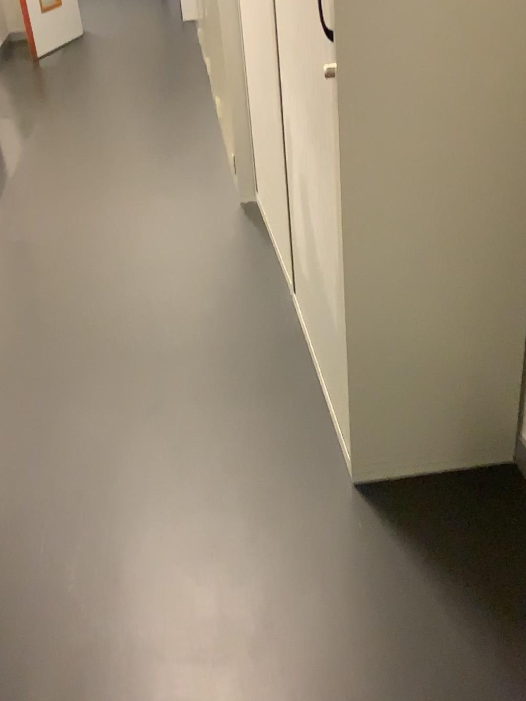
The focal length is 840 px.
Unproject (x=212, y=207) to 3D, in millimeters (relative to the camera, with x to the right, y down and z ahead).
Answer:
(-219, -626, 3703)

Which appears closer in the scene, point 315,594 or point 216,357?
point 315,594

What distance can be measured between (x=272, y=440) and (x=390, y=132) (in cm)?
90

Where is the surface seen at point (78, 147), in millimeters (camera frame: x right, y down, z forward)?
(-1007, -1104, 4620)

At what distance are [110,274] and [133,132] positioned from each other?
1865mm

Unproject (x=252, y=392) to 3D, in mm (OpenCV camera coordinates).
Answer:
(-30, 122, 2401)

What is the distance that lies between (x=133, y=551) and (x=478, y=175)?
110cm

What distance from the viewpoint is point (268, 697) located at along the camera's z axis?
5.01 feet

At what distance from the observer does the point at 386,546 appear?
72.5 inches

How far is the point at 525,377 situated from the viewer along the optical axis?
1913 millimetres

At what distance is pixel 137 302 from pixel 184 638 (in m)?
1.52

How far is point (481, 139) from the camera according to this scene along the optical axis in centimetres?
166

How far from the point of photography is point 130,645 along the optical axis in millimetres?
1652

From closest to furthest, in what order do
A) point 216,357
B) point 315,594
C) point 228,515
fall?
1. point 315,594
2. point 228,515
3. point 216,357

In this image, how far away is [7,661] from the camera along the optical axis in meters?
1.64

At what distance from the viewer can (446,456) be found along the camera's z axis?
2054 mm

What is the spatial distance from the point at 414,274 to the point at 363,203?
20cm

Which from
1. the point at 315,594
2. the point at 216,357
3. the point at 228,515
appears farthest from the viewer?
the point at 216,357

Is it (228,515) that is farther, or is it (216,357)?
(216,357)

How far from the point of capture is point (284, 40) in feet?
7.03

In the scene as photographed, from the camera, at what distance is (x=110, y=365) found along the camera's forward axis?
8.52 feet

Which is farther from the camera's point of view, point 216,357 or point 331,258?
point 216,357

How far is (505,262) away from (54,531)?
1.19 metres
